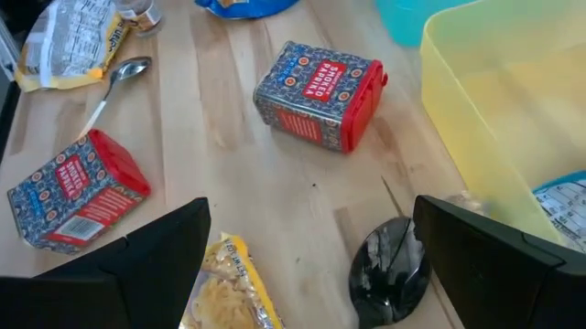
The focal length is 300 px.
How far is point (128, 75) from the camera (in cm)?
32.6
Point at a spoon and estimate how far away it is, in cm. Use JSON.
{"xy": [135, 65], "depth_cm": 33.2}
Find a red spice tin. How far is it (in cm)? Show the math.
Position in the image: (318, 90)
Edge pixels: (301, 136), (334, 51)
Size in the image = √((334 - 301)² + (136 - 51)²) = 91 px
Real size ≈ 7.1 cm
Depth = focal length · real size / size in the image = 300 · 7.1 / 91 = 23.4 cm
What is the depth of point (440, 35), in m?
0.207
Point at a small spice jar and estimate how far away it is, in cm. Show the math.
Position in the image: (145, 18)
Edge pixels: (124, 18), (162, 18)
Size in the image = 162 - 124 = 38 px
Real size ≈ 4.3 cm
Depth = focal length · real size / size in the image = 300 · 4.3 / 38 = 33.9 cm
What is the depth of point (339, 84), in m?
0.216
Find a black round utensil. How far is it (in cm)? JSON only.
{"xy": [391, 268], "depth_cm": 17.5}
